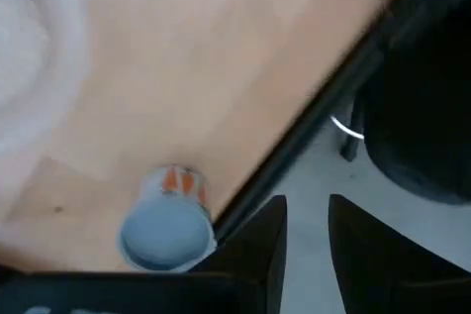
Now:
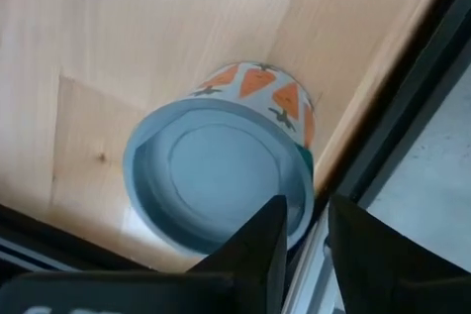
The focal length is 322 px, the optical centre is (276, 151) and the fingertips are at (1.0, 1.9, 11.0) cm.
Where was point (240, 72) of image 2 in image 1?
[177, 177]
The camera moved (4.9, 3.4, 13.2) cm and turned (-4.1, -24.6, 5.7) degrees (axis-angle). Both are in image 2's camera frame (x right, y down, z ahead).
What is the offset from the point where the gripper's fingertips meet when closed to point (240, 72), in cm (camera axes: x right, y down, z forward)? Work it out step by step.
Same point in image 1: (177, 177)
Lens distortion: small
Corrected for the turn = (177, 177) rotated by (4.1, 24.6, -5.7) degrees = (320, 156)
Shift in y = 156 - 72 = 84 px
Pixels from centre = 156 - 151 = 5 px
Depth = (focal length * move down - pixels from centre * move ahead) / shift = (322 * 3.4 - 5 * 13.2) / 84 = (1094.8 - 66) / 84 = 1028.8 / 84 = 12.2 cm
Right of the camera = (x - centre x) * depth / focal length = (240 - 276) * 12.2 / 322 = -1.4 cm
Down from the camera = (y - centre y) * depth / focal length = (72 - 151) * 12.2 / 322 = -3.0 cm
From the fingertips = (right, down, depth) - fingertips = (-1.4, -3.0, 12.2) - (1.0, 1.9, 11.0) = (-2.4, -4.9, 1.2) cm
Would the fingertips close on that exact spot? no
